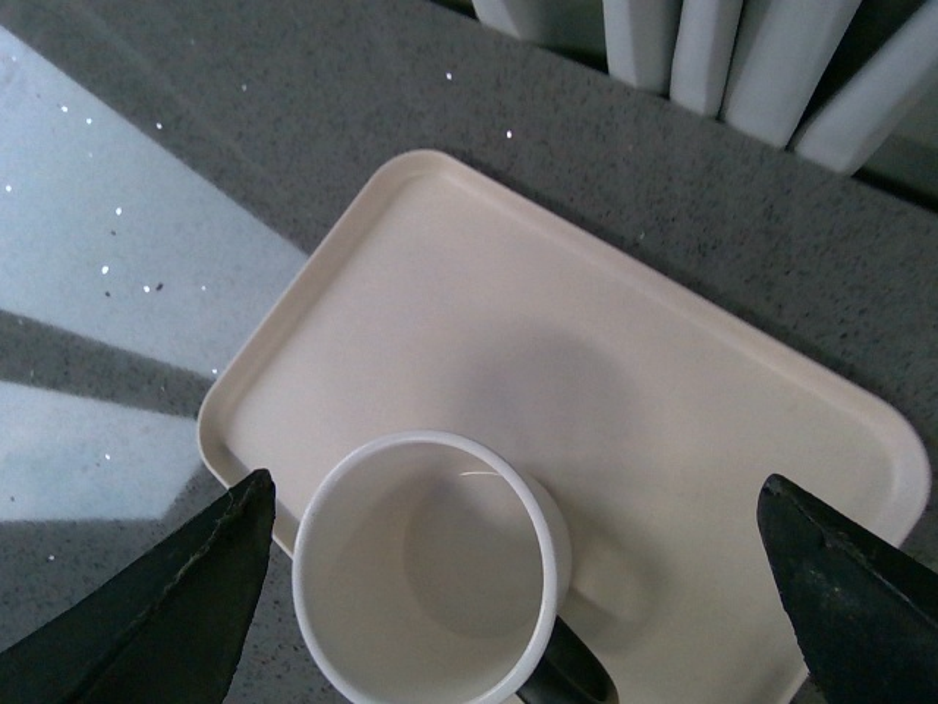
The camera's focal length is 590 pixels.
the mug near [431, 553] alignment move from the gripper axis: Left by 3 cm, down by 15 cm
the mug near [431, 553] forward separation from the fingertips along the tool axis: 12 cm
